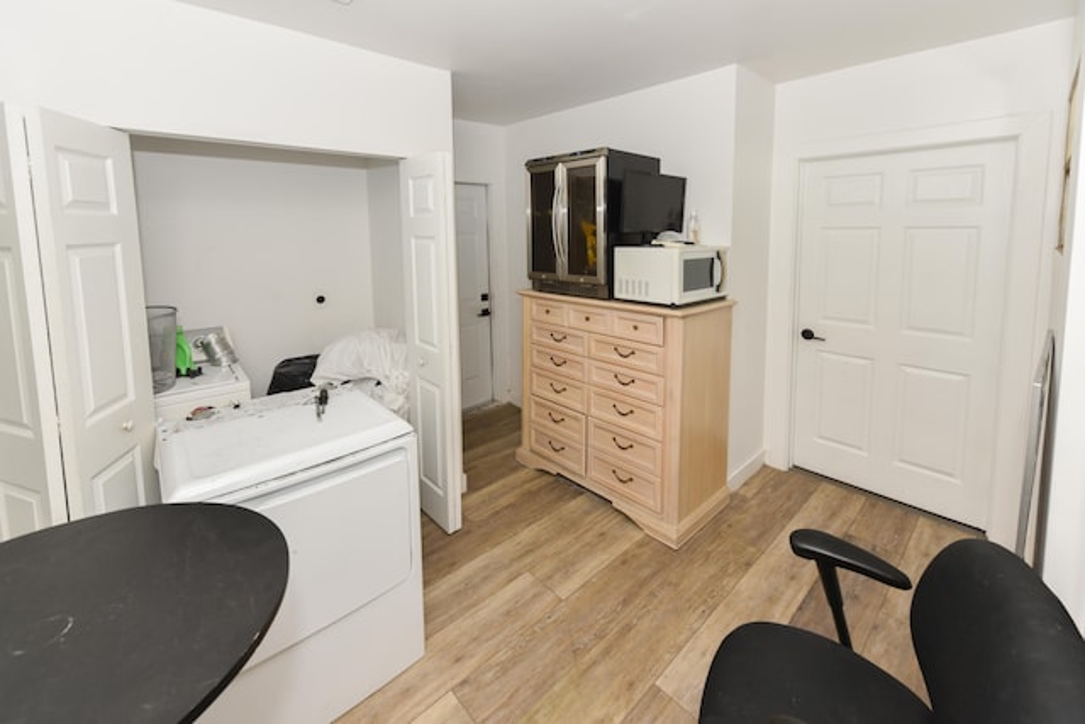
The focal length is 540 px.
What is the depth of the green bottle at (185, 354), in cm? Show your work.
Endpoints: (181, 327), (181, 376)
Actual size ≈ 25.2 cm
Size in pixels = 376 - 327 = 49 px
Depth = focal length × actual size / size in pixels = 540 × 25.2 / 49 = 277.7 cm
